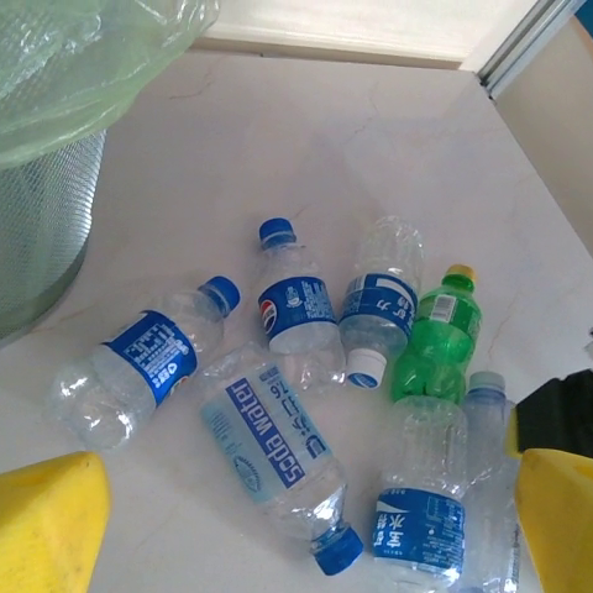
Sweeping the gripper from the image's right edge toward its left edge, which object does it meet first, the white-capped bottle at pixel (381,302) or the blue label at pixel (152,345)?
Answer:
the white-capped bottle
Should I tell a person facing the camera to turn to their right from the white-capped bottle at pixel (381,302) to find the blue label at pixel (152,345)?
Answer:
yes
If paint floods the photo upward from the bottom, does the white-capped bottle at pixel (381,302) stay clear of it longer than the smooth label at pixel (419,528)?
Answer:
yes
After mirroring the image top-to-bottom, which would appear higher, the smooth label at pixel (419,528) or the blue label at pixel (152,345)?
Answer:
the smooth label
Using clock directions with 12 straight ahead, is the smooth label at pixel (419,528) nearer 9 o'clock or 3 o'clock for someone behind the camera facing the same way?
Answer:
3 o'clock
